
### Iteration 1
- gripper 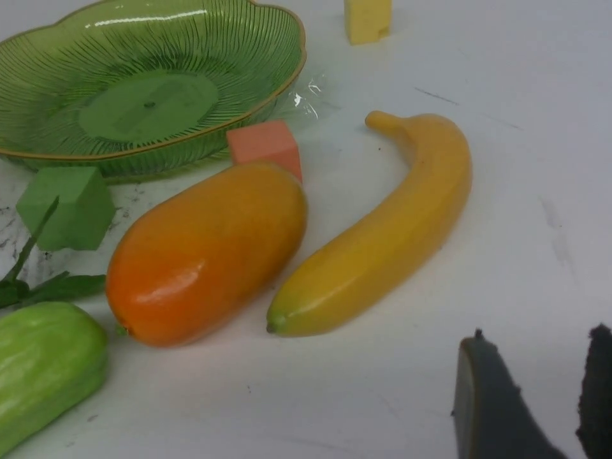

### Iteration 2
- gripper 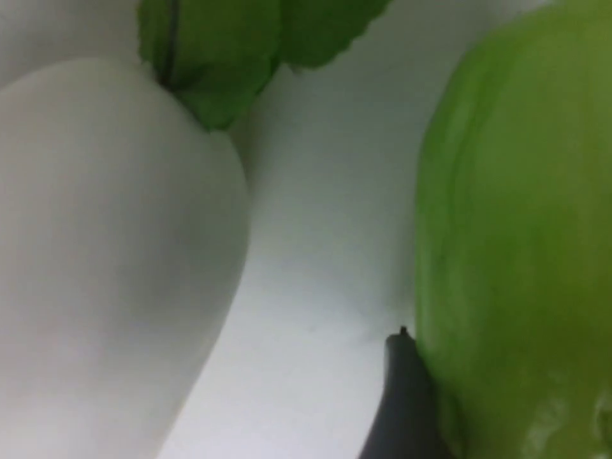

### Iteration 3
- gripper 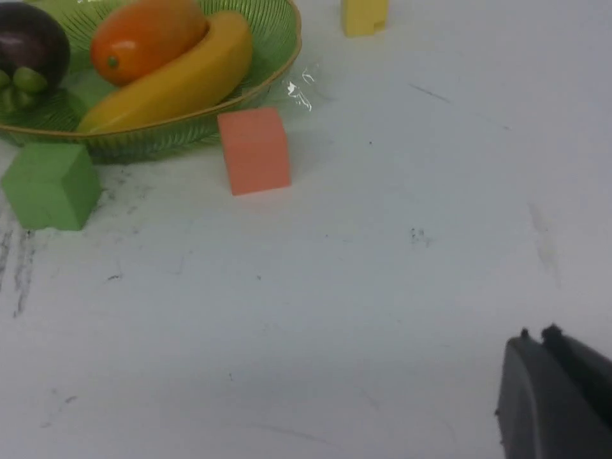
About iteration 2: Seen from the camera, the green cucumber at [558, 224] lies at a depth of 8.3 centimeters.
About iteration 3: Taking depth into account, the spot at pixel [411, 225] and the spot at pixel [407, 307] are 5.8 centimeters apart.
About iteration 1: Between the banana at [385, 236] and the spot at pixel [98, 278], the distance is 15.1 centimeters.
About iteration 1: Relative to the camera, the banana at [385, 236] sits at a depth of 27.5 centimeters.
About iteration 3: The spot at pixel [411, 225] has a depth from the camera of 31.7 centimeters.
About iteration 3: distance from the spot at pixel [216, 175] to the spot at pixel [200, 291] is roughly 9.5 centimeters
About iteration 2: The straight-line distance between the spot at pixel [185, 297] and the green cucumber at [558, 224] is 5.9 centimeters.
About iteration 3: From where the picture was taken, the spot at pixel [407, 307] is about 27.5 centimeters away.
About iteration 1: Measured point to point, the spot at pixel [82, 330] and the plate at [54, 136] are 22.4 centimeters apart.
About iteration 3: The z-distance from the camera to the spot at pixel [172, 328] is 27.2 centimeters.
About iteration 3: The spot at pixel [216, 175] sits 35.9 centimeters from the camera.
